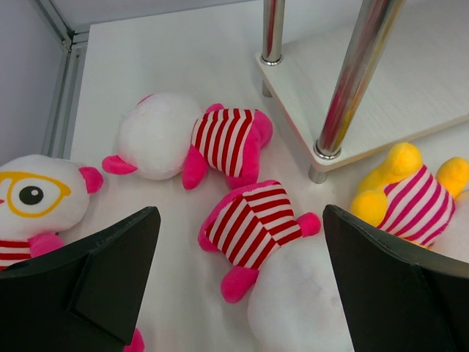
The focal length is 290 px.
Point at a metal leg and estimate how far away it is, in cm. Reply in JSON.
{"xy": [378, 14], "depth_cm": 17.2}
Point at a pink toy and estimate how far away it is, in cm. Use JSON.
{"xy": [230, 137], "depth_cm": 31.6}
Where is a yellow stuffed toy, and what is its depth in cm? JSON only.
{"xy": [401, 199], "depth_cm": 28.5}
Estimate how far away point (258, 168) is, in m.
0.334
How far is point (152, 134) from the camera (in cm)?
32.6
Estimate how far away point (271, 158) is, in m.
0.390
